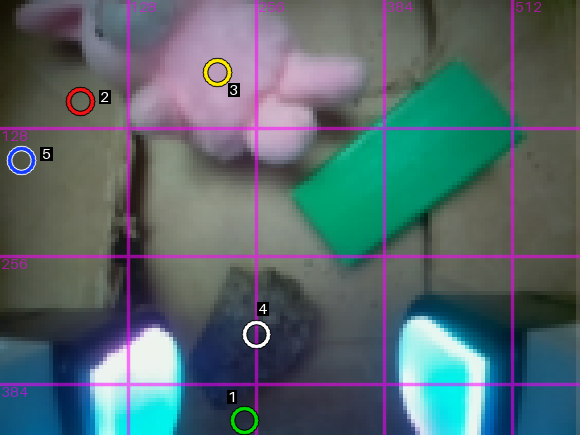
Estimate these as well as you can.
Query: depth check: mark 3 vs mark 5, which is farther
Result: mark 5
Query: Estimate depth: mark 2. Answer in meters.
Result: 0.106
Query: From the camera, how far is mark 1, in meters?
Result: 0.101
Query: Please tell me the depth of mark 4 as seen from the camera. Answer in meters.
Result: 0.084
